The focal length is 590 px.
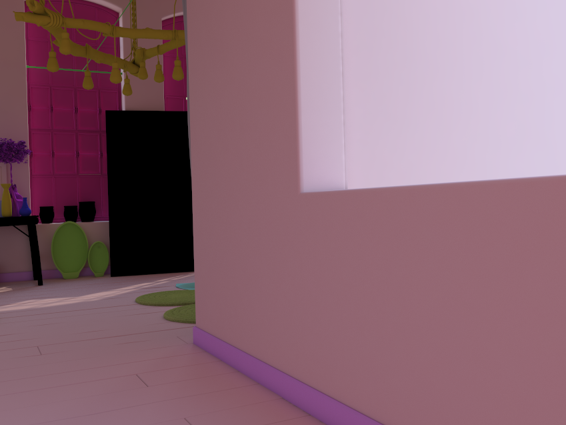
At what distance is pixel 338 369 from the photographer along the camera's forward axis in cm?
229

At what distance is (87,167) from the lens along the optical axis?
26.3 ft

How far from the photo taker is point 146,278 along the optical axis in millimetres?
7298

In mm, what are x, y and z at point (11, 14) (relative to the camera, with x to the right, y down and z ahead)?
(-3403, -2483, 7373)

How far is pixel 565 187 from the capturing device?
1.39m

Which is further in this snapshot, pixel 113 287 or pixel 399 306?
pixel 113 287

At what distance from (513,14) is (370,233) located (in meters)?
1.88

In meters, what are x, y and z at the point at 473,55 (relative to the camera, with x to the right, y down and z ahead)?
(0.99, -0.82, 3.08)

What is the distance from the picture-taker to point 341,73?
261 cm

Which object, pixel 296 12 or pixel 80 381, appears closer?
pixel 296 12

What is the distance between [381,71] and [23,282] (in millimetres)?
5942

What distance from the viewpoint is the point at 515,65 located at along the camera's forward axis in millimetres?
3223

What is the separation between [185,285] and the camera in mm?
6362

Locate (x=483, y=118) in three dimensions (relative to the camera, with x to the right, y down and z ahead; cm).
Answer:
(106, -49, 311)

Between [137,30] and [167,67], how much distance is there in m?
3.48

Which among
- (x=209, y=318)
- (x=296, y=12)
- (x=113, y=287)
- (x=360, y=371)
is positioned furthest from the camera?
(x=113, y=287)

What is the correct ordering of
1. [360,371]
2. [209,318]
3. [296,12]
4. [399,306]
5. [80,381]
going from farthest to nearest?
1. [209,318]
2. [80,381]
3. [296,12]
4. [360,371]
5. [399,306]

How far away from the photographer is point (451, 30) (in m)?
3.01

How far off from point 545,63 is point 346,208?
73.8 inches

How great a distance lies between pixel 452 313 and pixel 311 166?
1.02 m

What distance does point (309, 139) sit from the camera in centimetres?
254

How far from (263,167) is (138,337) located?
182 centimetres

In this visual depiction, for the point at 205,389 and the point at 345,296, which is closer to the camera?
the point at 345,296
